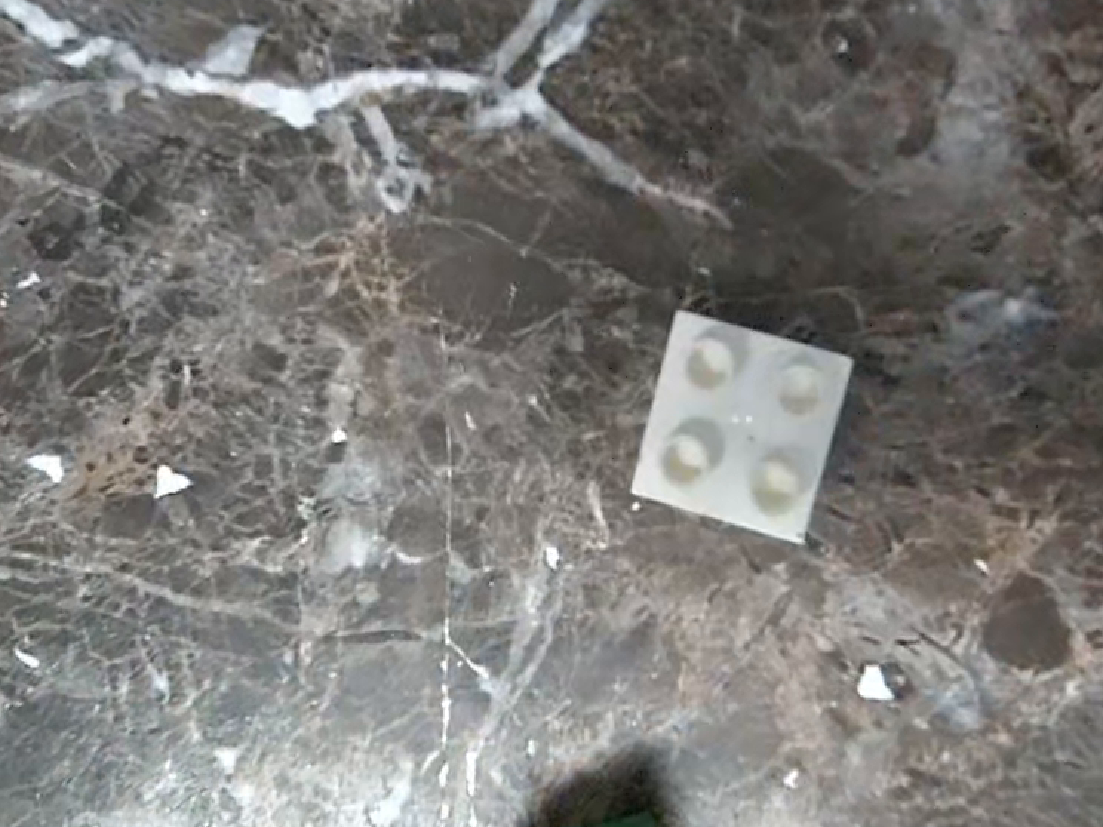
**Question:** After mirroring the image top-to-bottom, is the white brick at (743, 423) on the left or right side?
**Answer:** right

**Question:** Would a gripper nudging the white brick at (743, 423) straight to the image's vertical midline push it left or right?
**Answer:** left

